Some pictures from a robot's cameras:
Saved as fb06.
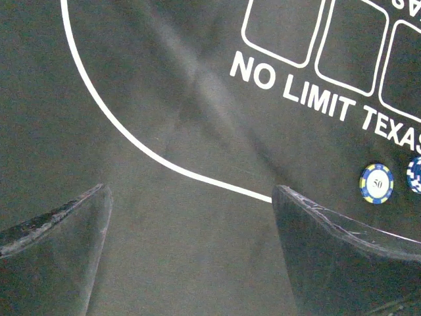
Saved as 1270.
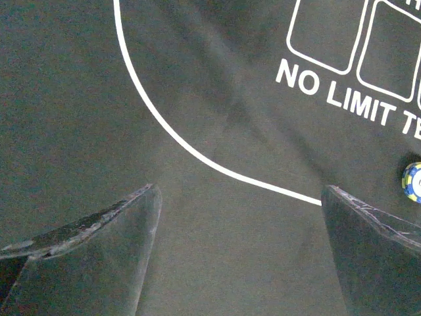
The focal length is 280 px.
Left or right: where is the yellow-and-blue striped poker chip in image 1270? Right
